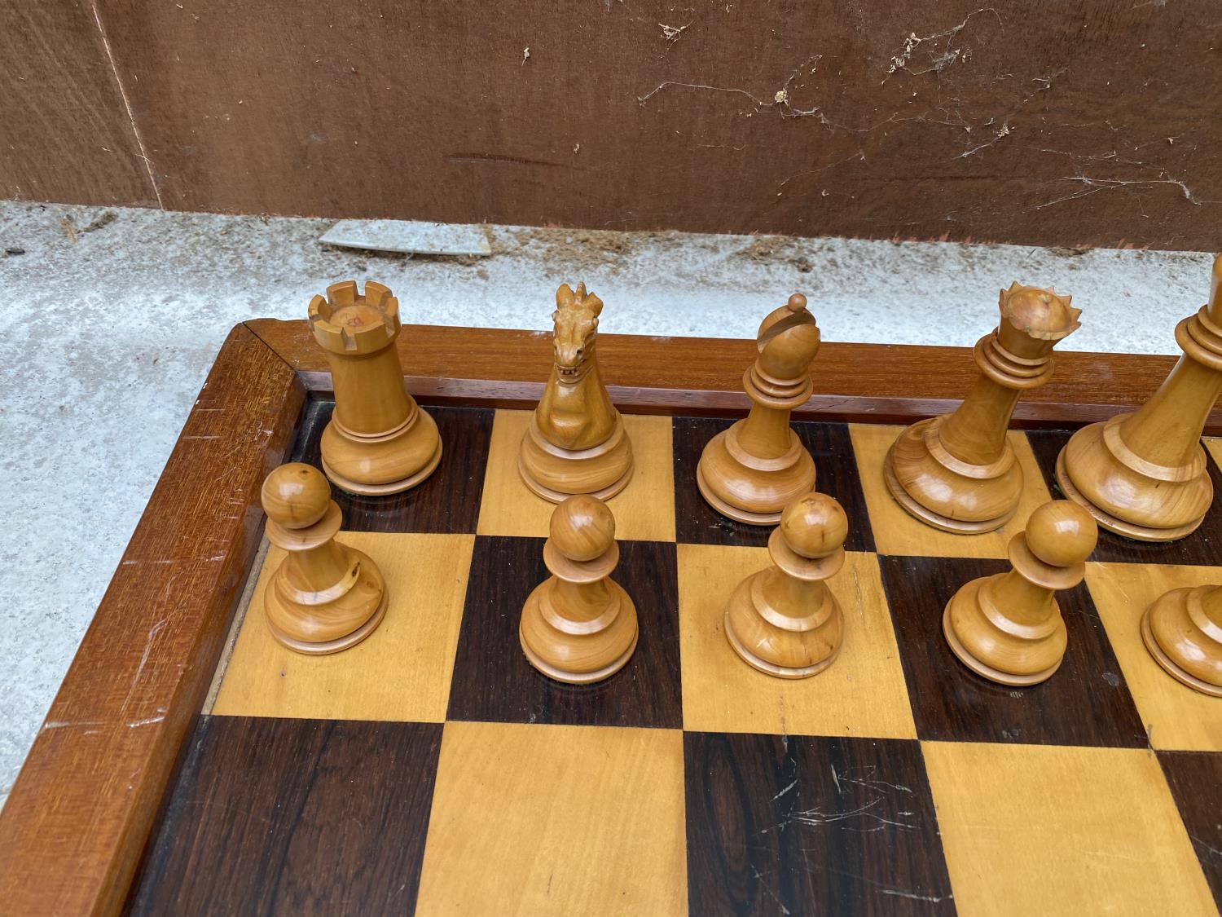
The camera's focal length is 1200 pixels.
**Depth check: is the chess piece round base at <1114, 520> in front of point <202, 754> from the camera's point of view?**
no

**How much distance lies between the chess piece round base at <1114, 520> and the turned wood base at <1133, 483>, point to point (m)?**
0.012 metres

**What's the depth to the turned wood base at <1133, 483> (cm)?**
36.2 centimetres

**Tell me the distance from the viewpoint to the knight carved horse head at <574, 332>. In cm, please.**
32.6 centimetres

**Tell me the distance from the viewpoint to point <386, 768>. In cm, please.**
30.5 centimetres

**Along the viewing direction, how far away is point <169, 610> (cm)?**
32.2 centimetres

